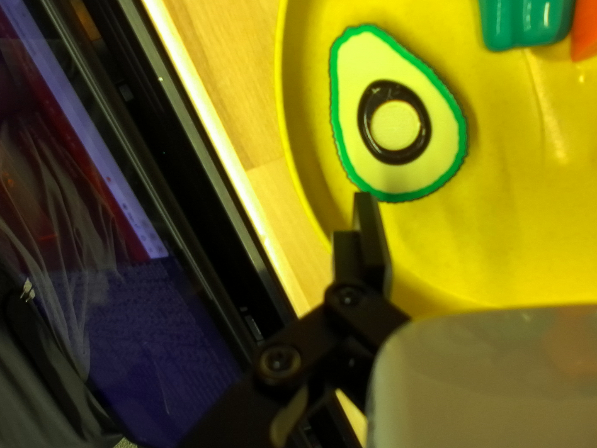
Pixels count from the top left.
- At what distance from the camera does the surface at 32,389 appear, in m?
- 0.518 m.
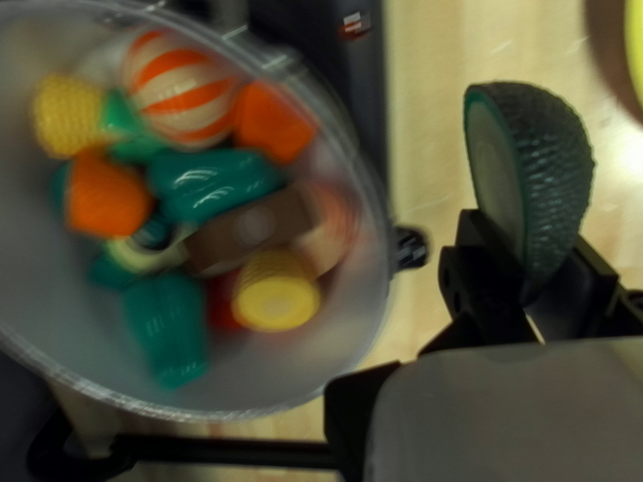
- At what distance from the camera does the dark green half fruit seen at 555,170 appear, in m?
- 0.109 m.
